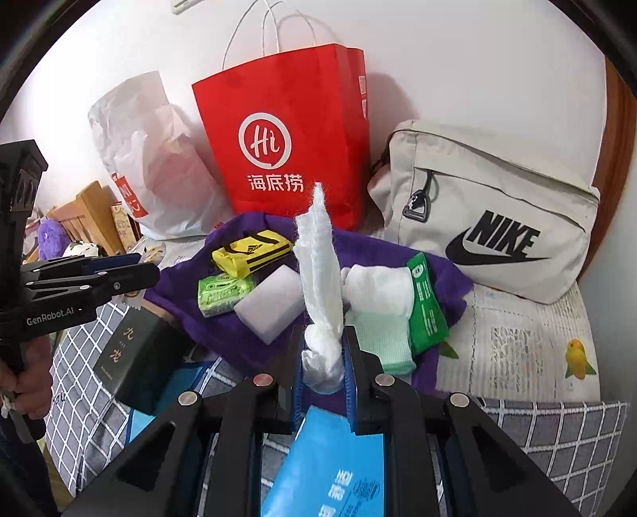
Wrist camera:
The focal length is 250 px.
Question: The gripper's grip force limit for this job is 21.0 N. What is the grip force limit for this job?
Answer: 21.0 N

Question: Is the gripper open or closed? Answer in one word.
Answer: Closed

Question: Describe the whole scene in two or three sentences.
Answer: A black gripper is holding up a twisted white piece of tissue or cloth over a cluttered surface with a checked cover. A purple cloth there holds yellow and green packets, a white block and some folded white and pale green cloths. Behind them are a white plastic bag, a red paper bag and a cream Nike bag against a white wall.

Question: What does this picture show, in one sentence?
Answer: A black gripper holds a twisted white tissue or cloth above a purple cloth with small packets on it, with several bags behind.

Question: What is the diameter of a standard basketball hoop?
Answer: 18 inches (about 46 cm)

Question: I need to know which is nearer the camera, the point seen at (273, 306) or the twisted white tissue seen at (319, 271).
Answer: the twisted white tissue

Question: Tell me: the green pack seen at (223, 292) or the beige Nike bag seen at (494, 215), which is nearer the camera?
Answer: the beige Nike bag

